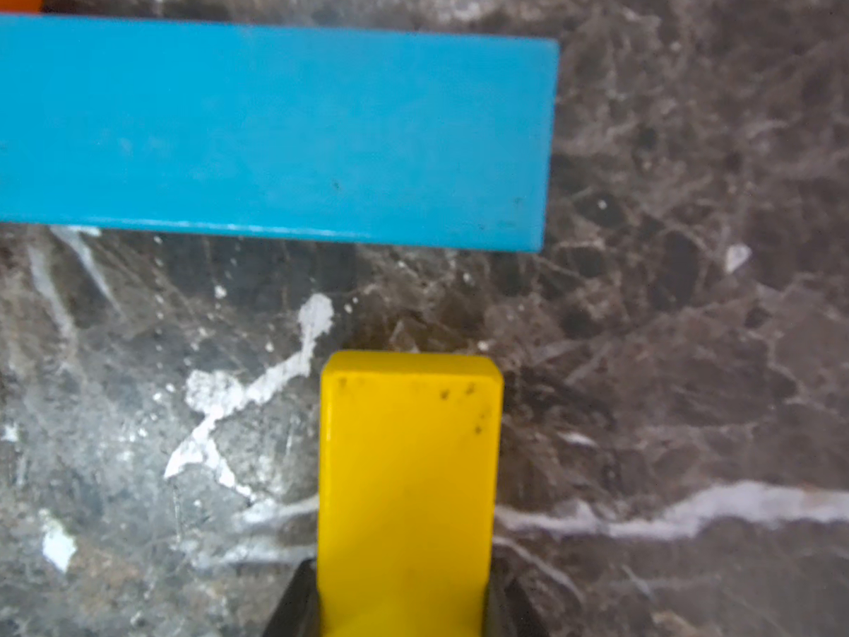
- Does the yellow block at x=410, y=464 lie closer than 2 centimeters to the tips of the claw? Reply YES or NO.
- NO.
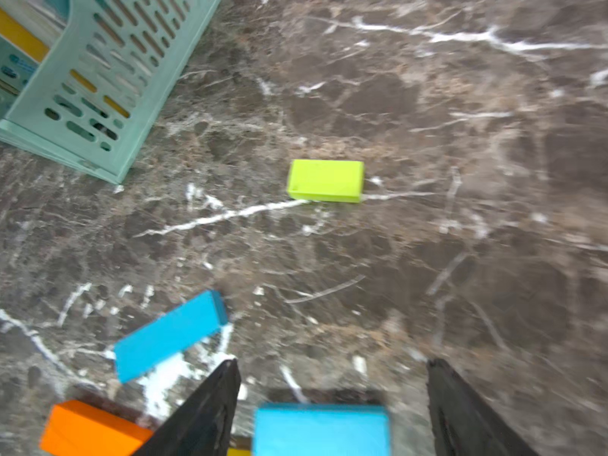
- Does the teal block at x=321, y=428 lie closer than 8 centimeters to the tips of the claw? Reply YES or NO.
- NO.
